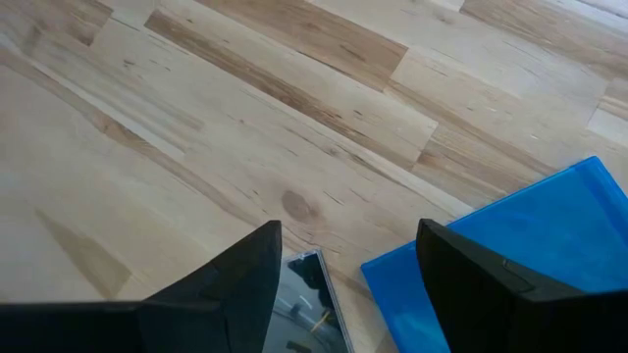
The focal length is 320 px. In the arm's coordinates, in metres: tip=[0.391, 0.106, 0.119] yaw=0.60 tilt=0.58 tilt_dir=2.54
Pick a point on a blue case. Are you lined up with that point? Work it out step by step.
Blue case: pixel (520, 235)
Spot straight below the gripper: (374, 233)
Offset right in the image ≈ 0.095 m
Offset up in the image ≈ -0.002 m
Image right, in the arm's axes = (cos(yaw), sin(yaw)) = (cos(0.60), sin(0.60)) = (0.825, 0.565)
Image up, in the arm's axes = (-sin(yaw), cos(yaw)) = (-0.565, 0.825)
Move = offset right * image right + offset up * image up = 0.095 * (0.825, 0.565) + (-0.002) * (-0.565, 0.825) = (0.080, 0.052) m
New position = tip + move = (0.391, 0.106) + (0.080, 0.052) = (0.471, 0.158) m
Length of the move = sqrt(0.080^2 + 0.052^2) = 0.095 m
Lined up (within 0.02 m)? 0.095 >= 0.02, so no
